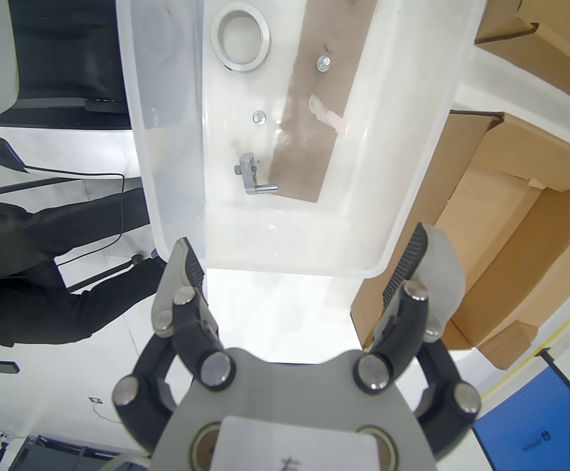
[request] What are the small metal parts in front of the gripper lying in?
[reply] They are lying in a whitish, translucent plastic bin.
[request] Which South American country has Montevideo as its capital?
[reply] Montevideo is the capital of Uruguay.
[request] Could you estimate how far the bolt at <323, 64> is from the camera? A rough figure will do.
[reply] It's about 0.18 m away.
[request] depth of the spot at <312, 147>
A rough figure will do.
[reply] Somewhere near 0.23 m.
[request] Does the L-shaped metal bracket at <251, 178> appear closer to the camera than the spot at <291, 446> in this picture?
[reply] No
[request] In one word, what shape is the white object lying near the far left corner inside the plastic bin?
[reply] Ring
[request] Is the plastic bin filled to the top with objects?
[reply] No, the bin is mostly empty, with only a few items in it.
